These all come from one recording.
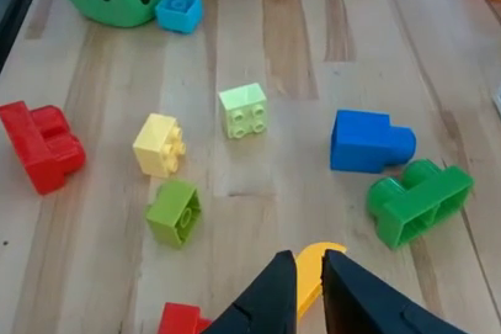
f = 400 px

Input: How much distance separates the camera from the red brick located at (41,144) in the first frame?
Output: It's 26.6 centimetres away.
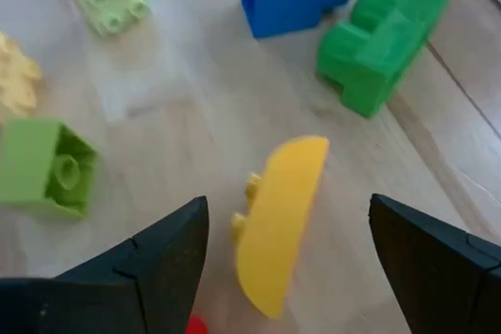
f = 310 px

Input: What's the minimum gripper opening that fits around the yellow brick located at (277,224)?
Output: Around 2.0 centimetres across.
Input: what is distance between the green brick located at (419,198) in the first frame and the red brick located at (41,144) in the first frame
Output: About 25.0 centimetres apart.
